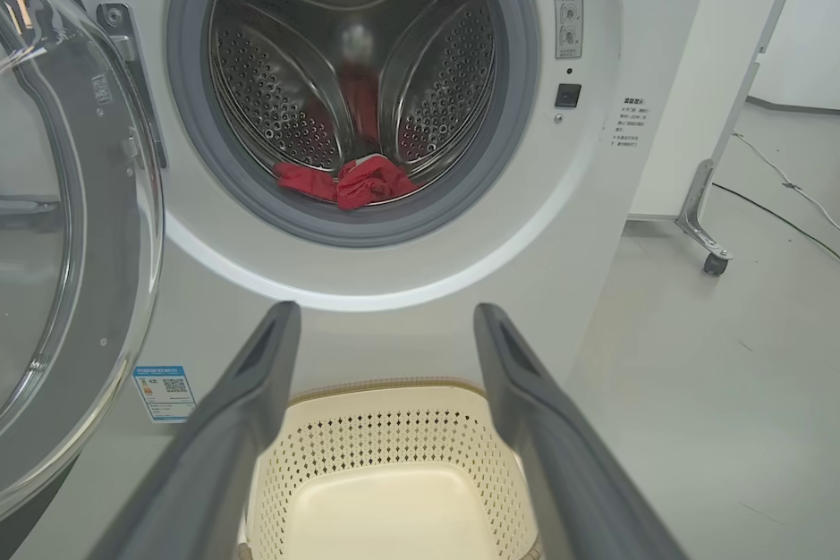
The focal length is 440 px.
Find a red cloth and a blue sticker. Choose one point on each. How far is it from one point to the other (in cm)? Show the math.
Red cloth: pixel (373, 181), depth ≈ 49.8 cm
Blue sticker: pixel (163, 382), depth ≈ 51.9 cm
Offset across the image ≈ 34.4 cm
Depth offset = 51.9 − 49.8 = 2.1 cm
Straight-line distance = √(offset across the image² + depth offset²) = √(34.4² + 2.1²) = 34.5 cm
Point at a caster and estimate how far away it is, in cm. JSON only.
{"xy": [715, 263], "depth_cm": 98.8}
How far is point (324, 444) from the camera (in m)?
0.50
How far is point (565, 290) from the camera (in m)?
0.49
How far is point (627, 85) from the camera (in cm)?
37.4
